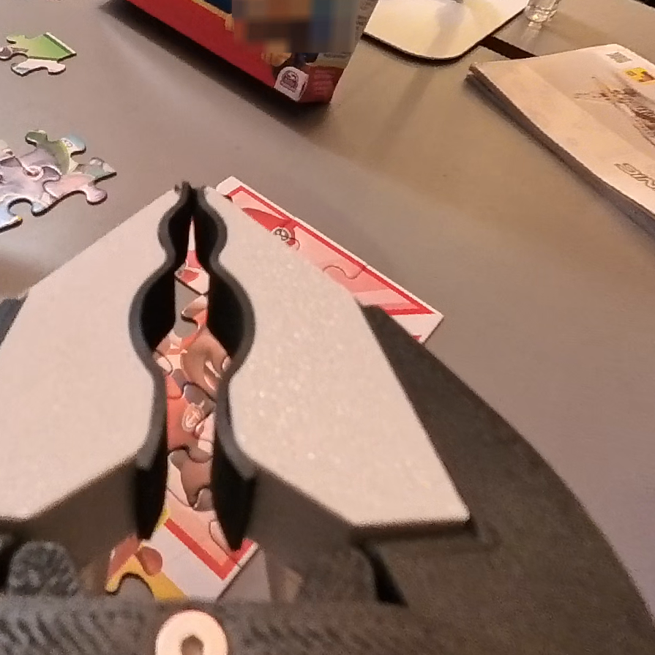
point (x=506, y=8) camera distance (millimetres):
452
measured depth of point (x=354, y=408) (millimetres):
82
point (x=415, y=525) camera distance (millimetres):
71
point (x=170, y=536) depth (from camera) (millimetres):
186
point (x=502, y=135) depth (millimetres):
356
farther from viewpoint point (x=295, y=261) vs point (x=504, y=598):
point (x=295, y=261)
